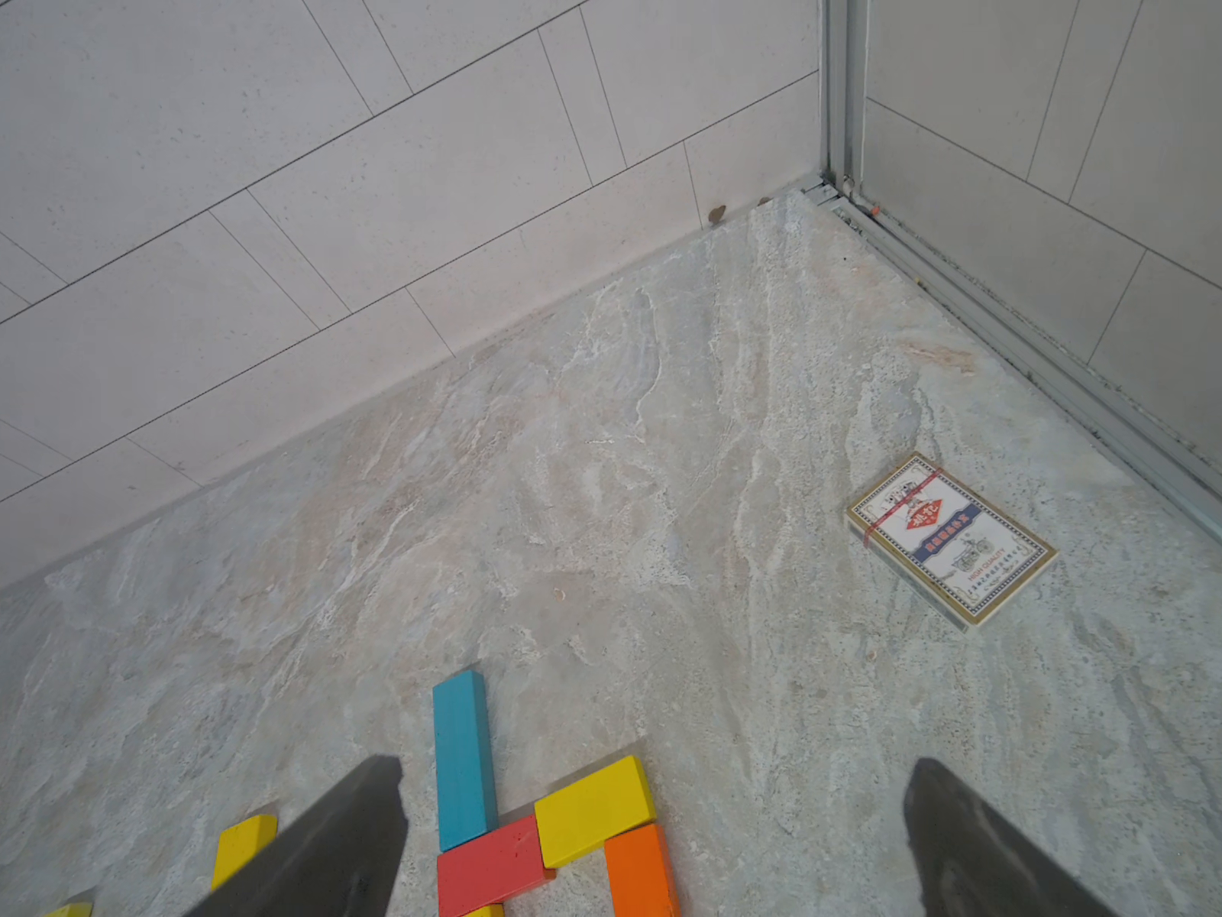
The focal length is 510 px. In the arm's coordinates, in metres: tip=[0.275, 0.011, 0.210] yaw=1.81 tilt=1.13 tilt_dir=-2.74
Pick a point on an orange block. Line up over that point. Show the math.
Orange block: pixel (641, 876)
Going straight down, the gripper lands at: (781, 853)
Offset right in the picture ≈ -0.067 m
Offset up in the picture ≈ -0.009 m
Picture right, in the arm's axes = (cos(yaw), sin(yaw)) = (cos(1.81), sin(1.81)) = (-0.237, 0.972)
Picture up, in the arm's axes = (-sin(yaw), cos(yaw)) = (-0.972, -0.237)
Move = offset right × picture right + offset up × picture up = -0.067 × (-0.237, 0.972) + (-0.009) × (-0.972, -0.237) = (0.025, -0.063) m
New position = tip + move = (0.275, 0.011) + (0.025, -0.063) = (0.300, -0.052) m
Distance to move = √(0.025² + (-0.063)²) = 0.068 m
Lined up before moving (within 0.02 m)? 0.068 ≥ 0.02, so no
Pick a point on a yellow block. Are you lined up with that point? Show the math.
Yellow block: pixel (606, 804)
Going straight down, the gripper lands at: (781, 853)
Offset right in the picture ≈ -0.087 m
Offset up in the picture ≈ 0.020 m
Picture right, in the arm's axes = (cos(yaw), sin(yaw)) = (cos(1.81), sin(1.81)) = (-0.237, 0.972)
Picture up, in the arm's axes = (-sin(yaw), cos(yaw)) = (-0.972, -0.237)
Move = offset right × picture right + offset up × picture up = -0.087 × (-0.237, 0.972) + 0.020 × (-0.972, -0.237) = (0.001, -0.089) m
New position = tip + move = (0.275, 0.011) + (0.001, -0.089) = (0.276, -0.078) m
Distance to move = √(0.001² + (-0.089)²) = 0.089 m
Lined up (within 0.02 m)? 0.089 ≥ 0.02, so no
